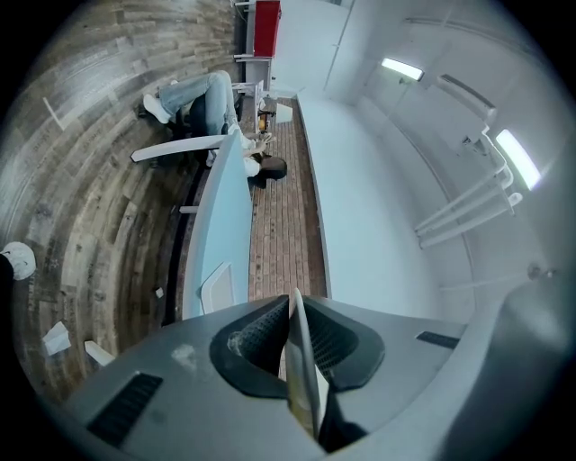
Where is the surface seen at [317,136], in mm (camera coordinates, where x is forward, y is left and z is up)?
(1793, -408, 1393)

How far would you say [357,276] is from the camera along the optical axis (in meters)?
1.08

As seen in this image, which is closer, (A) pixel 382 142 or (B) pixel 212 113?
(B) pixel 212 113

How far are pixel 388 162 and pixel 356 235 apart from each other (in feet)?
5.53

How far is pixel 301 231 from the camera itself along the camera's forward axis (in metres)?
1.32

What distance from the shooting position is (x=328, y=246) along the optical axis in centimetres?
115.5

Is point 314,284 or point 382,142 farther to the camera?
point 382,142

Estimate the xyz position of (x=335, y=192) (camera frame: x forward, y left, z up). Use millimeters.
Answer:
(1397, -486, 396)

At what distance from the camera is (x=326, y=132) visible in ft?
6.18

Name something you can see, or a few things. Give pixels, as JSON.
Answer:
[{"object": "plate", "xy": [301, 365]}]

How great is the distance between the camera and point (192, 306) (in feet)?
0.97

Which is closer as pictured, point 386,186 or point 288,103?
point 386,186

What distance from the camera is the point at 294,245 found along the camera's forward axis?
1.25m

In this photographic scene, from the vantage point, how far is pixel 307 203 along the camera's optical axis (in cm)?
145.4

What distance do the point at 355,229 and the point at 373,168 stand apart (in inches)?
44.23

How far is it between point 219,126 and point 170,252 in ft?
3.65

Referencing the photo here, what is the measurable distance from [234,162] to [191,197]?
1.01 meters

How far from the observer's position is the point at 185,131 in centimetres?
81.6
